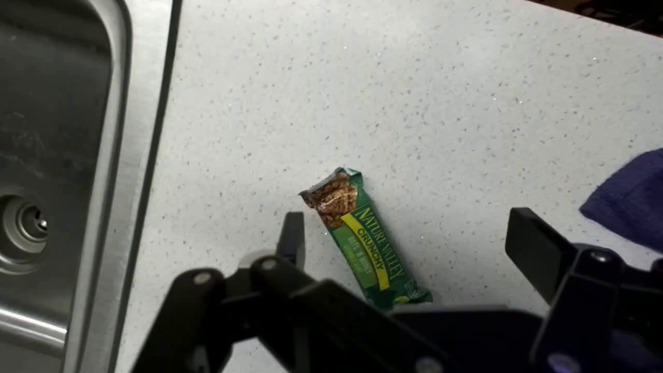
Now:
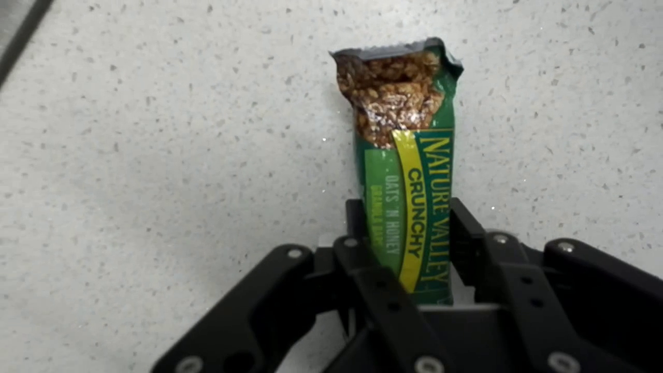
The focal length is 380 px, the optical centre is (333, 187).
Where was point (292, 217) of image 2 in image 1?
hidden
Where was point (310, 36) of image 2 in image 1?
[277, 186]
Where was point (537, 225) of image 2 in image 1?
[447, 236]
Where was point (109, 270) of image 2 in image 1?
hidden
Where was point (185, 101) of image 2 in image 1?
[227, 245]
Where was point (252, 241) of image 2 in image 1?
hidden
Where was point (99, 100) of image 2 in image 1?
[184, 261]
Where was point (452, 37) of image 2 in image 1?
[352, 157]
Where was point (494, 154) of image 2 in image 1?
[404, 208]
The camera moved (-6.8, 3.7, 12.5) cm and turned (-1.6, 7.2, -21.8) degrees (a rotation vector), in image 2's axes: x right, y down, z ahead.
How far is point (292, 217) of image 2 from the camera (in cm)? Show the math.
Match in image 1: hidden, so can't triangulate
Depth ≈ 19.0 cm
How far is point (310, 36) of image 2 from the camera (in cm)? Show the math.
Match in image 1: (277, 186)
Lens distortion: small
Without the rotation = (277, 186) rotated by (1.6, -7.2, 21.8) degrees = (235, 145)
Shift in y = 145 - 36 = 109 px
Pixels from centre = 145 - 187 = -42 px
Depth = (focal length * move down - pixels from centre * move ahead) / shift = (380 * 3.7 - (-42) * 12.5) / 109 = (1406 - (-525)) / 109 = 1931 / 109 = 17.7 cm
